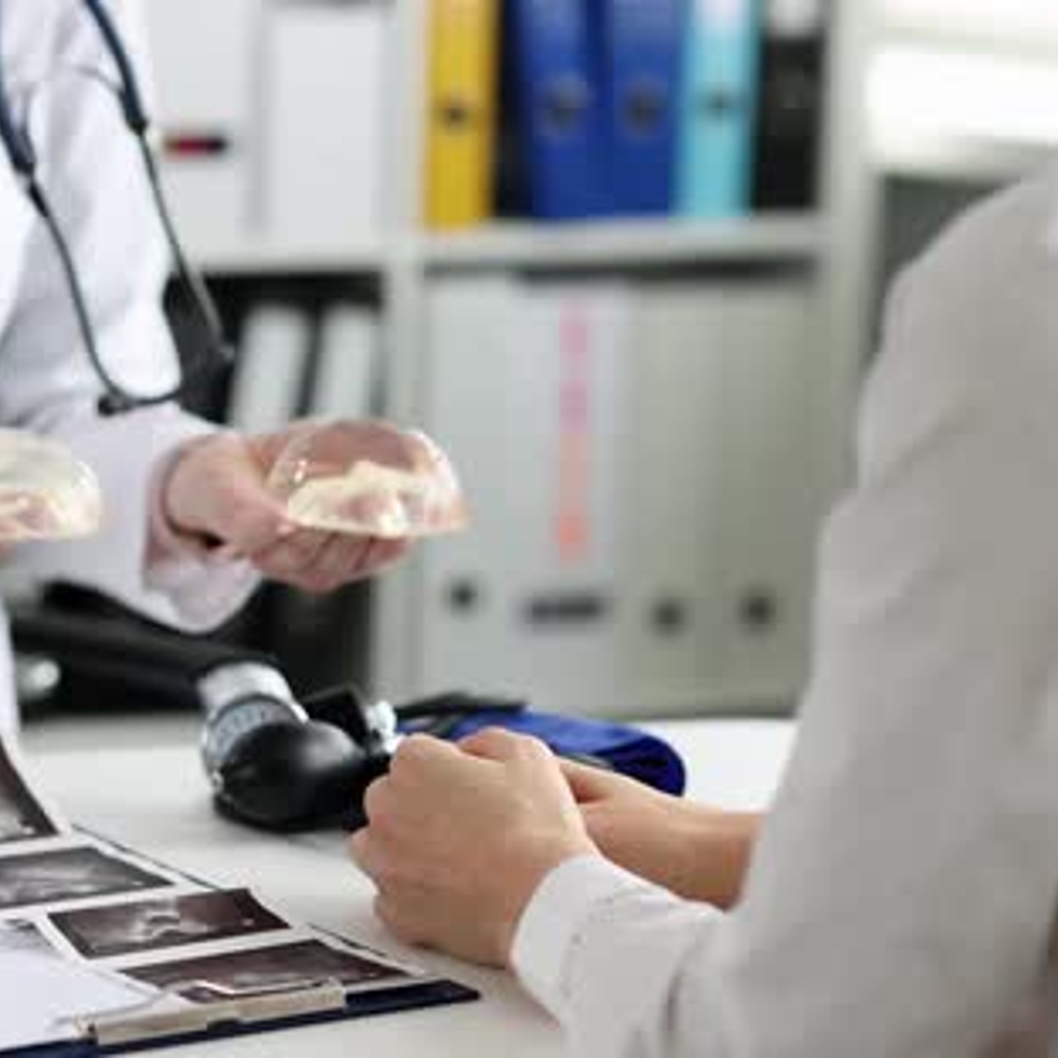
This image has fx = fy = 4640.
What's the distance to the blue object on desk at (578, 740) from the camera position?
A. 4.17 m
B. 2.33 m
B.
